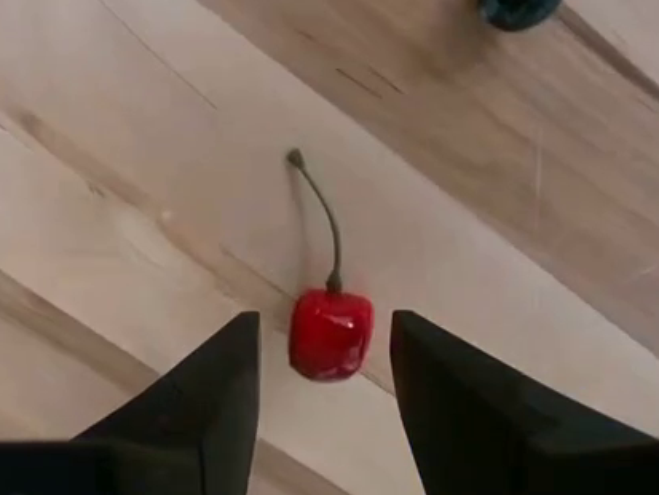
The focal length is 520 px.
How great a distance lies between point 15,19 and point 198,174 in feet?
0.17

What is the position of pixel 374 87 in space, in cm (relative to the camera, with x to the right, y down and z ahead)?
(0.9, -3.5, 11.3)

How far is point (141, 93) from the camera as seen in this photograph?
0.11 metres

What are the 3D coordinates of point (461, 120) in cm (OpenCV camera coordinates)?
(2.8, -2.8, 11.5)

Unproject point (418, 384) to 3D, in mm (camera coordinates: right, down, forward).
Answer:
(15, 23, 89)

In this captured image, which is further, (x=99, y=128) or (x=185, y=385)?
(x=99, y=128)

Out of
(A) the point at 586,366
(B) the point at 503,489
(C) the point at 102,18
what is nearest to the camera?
(B) the point at 503,489

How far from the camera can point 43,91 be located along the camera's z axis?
4.43 inches

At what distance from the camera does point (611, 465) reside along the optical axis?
46 millimetres

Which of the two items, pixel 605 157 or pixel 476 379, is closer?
pixel 476 379

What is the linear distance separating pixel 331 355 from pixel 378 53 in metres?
0.07

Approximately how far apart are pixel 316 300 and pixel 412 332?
0.117 feet

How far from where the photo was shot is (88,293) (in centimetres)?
13.2

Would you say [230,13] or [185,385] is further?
[230,13]

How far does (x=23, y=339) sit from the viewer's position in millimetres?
138

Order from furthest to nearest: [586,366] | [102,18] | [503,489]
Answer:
[586,366] → [102,18] → [503,489]

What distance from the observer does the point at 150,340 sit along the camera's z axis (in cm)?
13.7

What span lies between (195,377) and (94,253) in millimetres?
70

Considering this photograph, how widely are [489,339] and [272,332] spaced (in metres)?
0.06

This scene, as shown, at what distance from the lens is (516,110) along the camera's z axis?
0.12m

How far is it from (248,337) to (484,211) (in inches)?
2.54

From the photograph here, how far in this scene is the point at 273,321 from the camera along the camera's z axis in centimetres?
13.5

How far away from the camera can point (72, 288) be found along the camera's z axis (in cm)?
13.1
